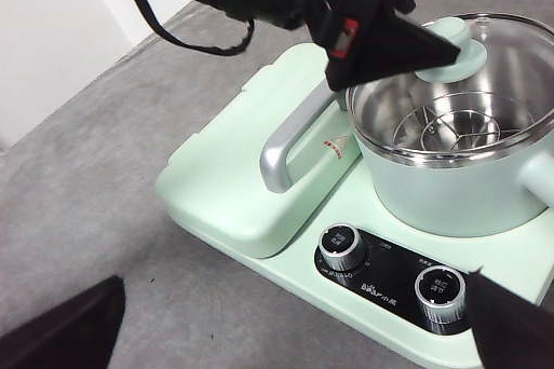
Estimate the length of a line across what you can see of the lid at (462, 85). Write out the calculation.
True size ≈ 9.7 cm
Endpoints: (447, 17), (480, 159)
Size in pixels = sqrt((480 - 447)^2 + (159 - 17)^2) = 146 px
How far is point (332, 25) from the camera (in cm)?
28.8
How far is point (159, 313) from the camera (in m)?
0.488
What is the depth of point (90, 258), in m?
0.582
